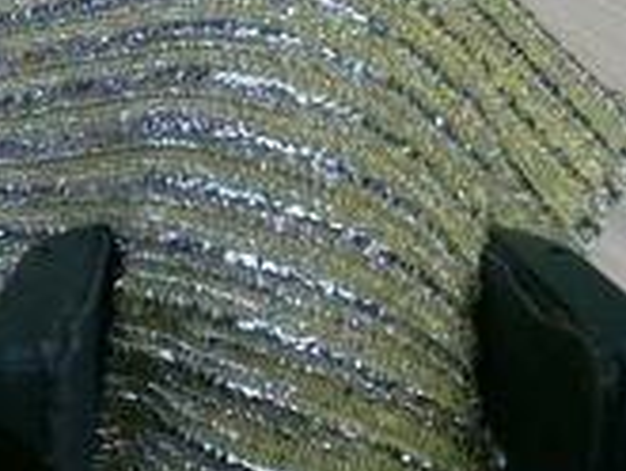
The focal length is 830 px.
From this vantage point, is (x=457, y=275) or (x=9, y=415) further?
(x=457, y=275)

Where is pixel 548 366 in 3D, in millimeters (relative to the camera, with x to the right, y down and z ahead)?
(22, 12, 80)

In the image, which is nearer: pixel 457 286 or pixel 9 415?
pixel 9 415

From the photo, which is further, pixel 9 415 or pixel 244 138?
pixel 244 138

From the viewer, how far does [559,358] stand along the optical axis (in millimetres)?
78

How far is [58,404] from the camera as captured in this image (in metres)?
0.069

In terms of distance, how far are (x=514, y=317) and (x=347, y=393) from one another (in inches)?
0.73

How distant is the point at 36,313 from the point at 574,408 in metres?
0.049

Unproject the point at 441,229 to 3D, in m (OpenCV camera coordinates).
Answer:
(0.013, -0.001, 0.090)

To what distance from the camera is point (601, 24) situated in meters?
0.222

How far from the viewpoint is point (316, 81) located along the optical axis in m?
0.089

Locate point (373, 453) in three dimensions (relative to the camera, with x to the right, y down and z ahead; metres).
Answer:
(0.006, 0.021, 0.082)

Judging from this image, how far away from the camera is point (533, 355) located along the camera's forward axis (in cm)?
8.2

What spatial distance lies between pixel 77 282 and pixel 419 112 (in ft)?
0.134

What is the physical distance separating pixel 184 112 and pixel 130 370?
0.095 feet

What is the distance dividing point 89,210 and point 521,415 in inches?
2.04

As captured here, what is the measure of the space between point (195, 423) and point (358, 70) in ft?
0.135

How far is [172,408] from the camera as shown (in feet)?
0.279

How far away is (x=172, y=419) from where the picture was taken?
3.34 inches

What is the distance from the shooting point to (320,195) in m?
0.086

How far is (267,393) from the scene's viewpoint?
0.269ft
